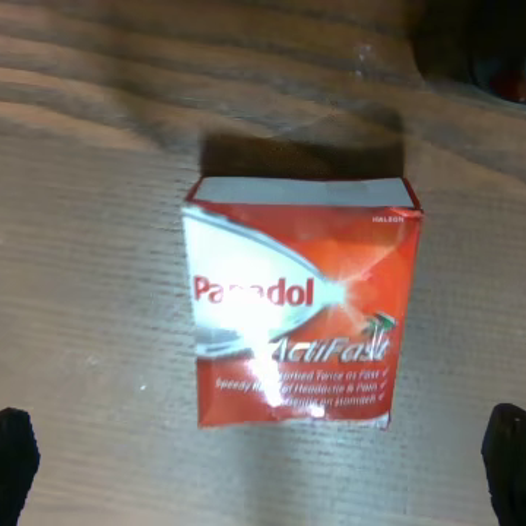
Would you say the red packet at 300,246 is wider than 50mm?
Yep.

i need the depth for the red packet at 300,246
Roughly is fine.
14cm.

